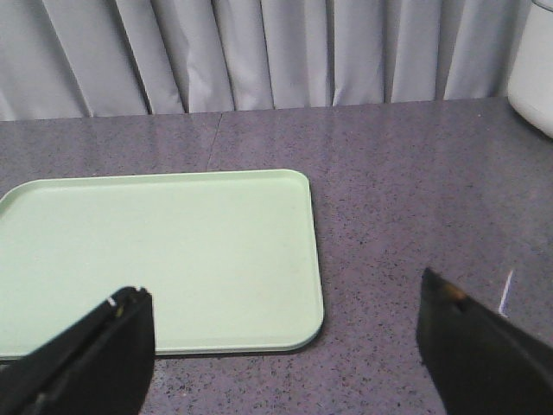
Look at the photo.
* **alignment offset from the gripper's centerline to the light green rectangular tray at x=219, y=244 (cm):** left by 6 / down by 13
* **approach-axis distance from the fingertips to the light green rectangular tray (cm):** 30
